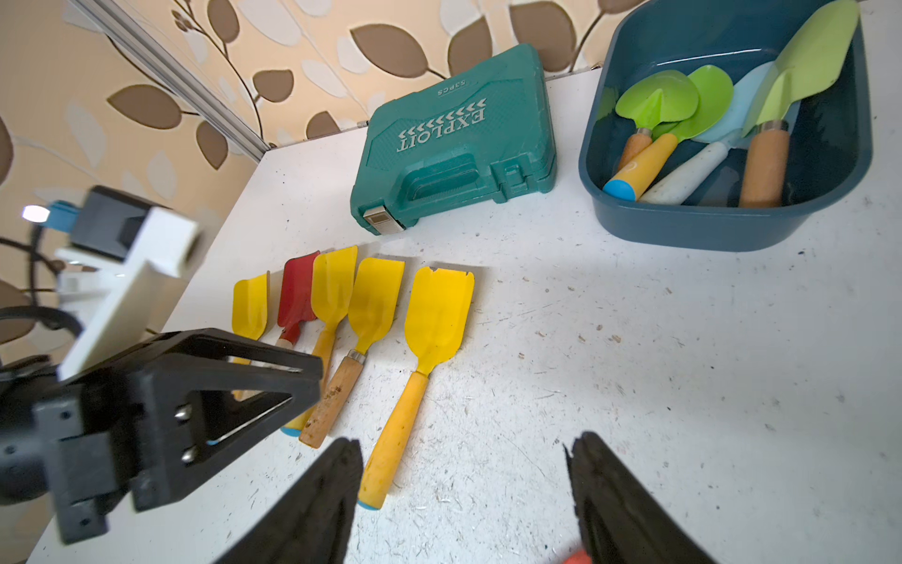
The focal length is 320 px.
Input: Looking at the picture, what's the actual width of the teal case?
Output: ~239 mm
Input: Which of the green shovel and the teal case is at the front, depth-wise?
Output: The green shovel
